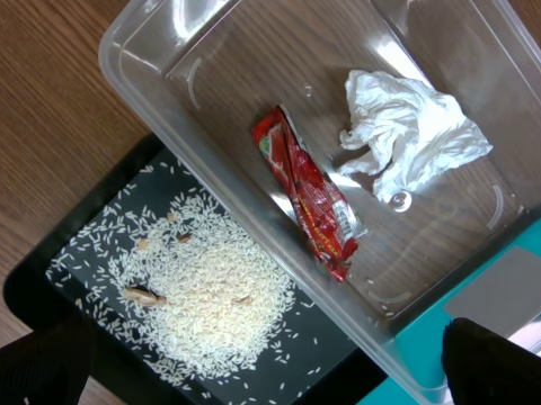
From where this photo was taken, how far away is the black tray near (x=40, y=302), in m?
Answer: 0.296m or so.
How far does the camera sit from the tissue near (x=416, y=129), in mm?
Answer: The depth is 244mm.
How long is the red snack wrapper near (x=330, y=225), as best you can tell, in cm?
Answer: 12.9cm.
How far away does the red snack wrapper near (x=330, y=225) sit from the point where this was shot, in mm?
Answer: I'd estimate 285mm.
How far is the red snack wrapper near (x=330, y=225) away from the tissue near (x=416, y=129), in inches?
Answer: That's roughly 3.7in.
